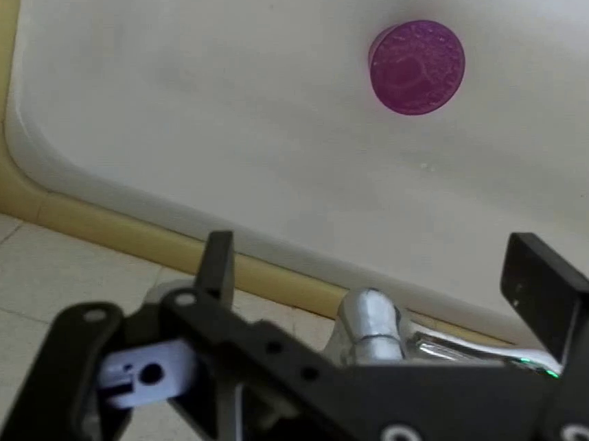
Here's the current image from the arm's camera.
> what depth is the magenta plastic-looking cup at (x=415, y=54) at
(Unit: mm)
411 millimeters
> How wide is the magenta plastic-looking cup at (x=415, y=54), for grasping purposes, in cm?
7.6 centimeters
